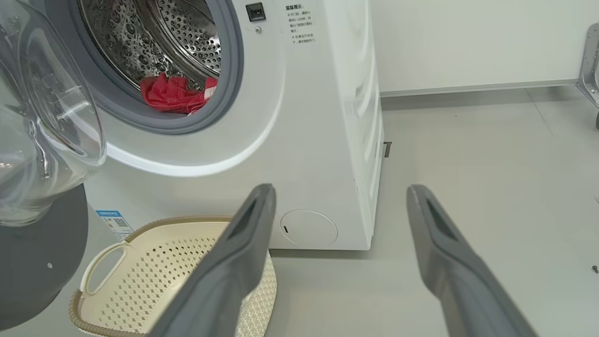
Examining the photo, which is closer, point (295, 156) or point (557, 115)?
point (295, 156)

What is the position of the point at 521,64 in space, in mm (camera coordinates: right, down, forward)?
(605, -286, 868)

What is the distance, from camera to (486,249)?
58.0 centimetres

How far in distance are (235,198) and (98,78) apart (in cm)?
29.7

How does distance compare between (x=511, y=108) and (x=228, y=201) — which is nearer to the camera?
(x=228, y=201)

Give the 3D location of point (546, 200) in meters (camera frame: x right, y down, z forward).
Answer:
(0.514, 0.066, 0.644)

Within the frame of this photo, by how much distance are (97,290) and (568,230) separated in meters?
0.846

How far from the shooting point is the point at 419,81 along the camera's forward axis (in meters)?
0.984

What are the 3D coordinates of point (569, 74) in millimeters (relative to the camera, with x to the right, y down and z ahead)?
(728, -258, 841)

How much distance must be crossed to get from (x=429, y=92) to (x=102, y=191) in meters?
0.898

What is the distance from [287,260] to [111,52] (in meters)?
0.501

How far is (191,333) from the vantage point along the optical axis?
64 millimetres

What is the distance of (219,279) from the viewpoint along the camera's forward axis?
0.077 metres

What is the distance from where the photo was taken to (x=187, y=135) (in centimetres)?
58.9

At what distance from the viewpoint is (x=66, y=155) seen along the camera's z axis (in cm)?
37.2

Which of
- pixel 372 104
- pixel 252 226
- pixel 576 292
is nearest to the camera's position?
pixel 252 226

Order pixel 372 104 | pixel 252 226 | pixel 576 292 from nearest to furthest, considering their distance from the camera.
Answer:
pixel 252 226 < pixel 576 292 < pixel 372 104

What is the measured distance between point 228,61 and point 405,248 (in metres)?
0.460

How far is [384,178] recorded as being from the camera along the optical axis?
84.8 centimetres

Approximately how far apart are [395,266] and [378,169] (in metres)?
0.266

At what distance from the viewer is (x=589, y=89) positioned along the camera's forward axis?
0.827 m

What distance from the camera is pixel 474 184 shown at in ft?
2.426

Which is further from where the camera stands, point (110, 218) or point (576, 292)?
point (110, 218)
